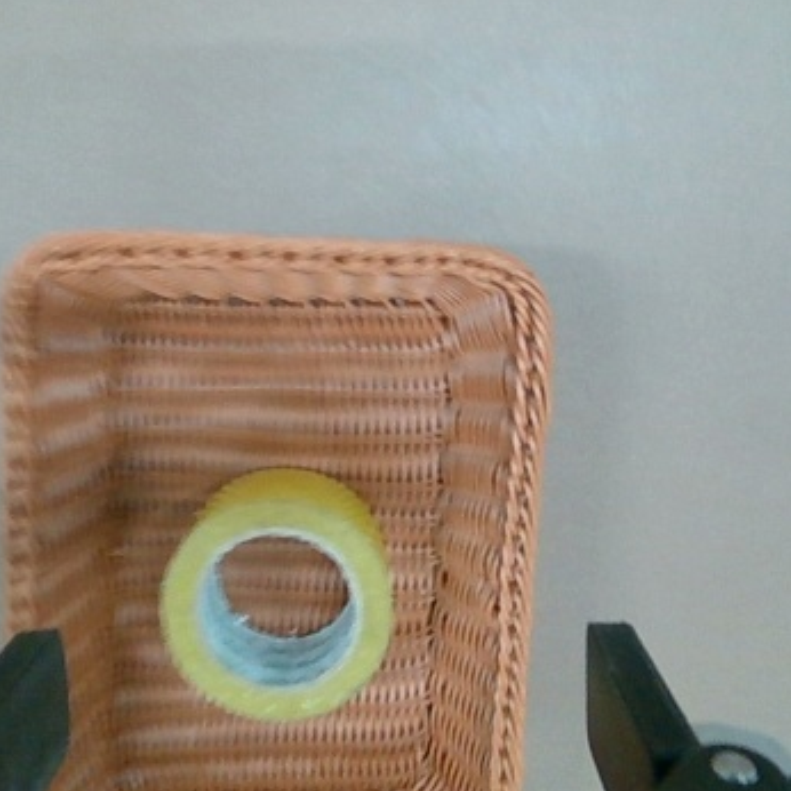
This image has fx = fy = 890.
<question>Determine the left-right offset of the tape at (266, 675) from the fingertips.
A: 4.5 centimetres to the right
B: 4.5 centimetres to the left</question>
<answer>B</answer>
<question>For this image, determine the depth of the tape at (266, 675).
A: 43.4 centimetres
B: 85.2 centimetres</question>
<answer>A</answer>
<question>Homework: given the wrist camera view, must the robot's hand move up or down to point directly at the tape at (266, 675)?
A: down
B: up</question>
<answer>A</answer>
